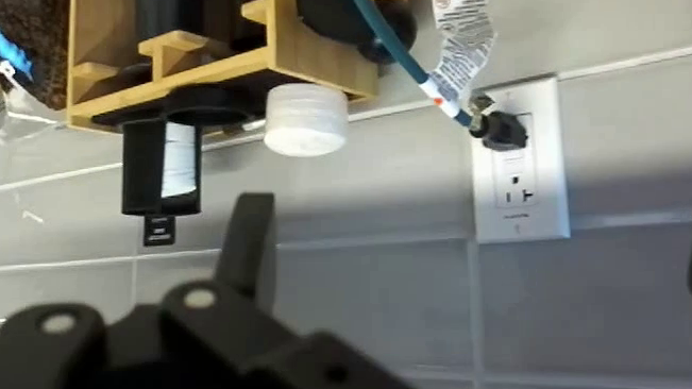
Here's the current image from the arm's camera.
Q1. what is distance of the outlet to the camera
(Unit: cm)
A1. The estimated depth of the outlet from the camera is 55.2 centimetres.

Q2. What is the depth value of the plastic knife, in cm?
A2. This image doesn't seem to have a plastic knife in it.

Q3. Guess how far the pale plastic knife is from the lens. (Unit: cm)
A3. This photo doesn't show any pale plastic knife.

